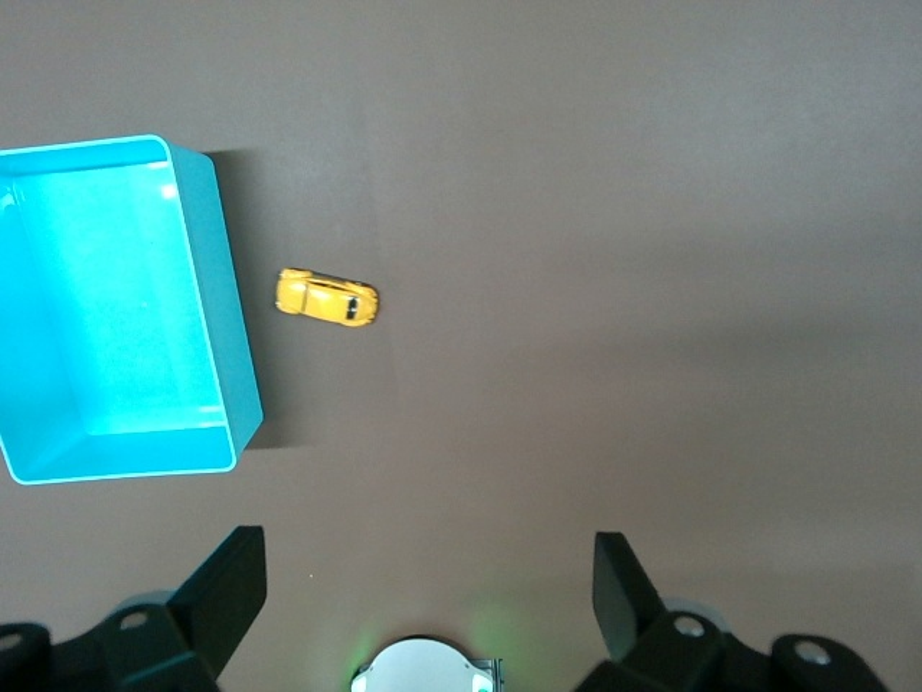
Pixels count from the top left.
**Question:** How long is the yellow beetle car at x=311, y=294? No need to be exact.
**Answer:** 11 centimetres

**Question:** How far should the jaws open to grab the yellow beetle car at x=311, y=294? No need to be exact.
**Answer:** 5 centimetres

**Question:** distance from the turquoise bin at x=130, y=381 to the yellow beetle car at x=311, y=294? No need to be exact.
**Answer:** 26 centimetres

